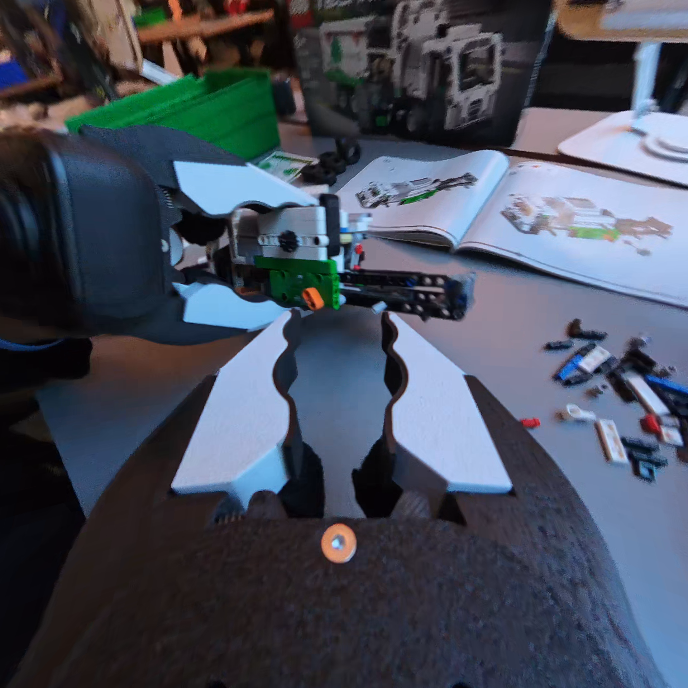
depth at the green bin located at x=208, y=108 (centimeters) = 43.1
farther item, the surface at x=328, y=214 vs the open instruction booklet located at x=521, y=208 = open instruction booklet located at x=521, y=208
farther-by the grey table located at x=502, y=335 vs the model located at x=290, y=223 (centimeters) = 3.8
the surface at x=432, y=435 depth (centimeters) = 7.3
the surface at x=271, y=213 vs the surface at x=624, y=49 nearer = surface at x=271, y=213
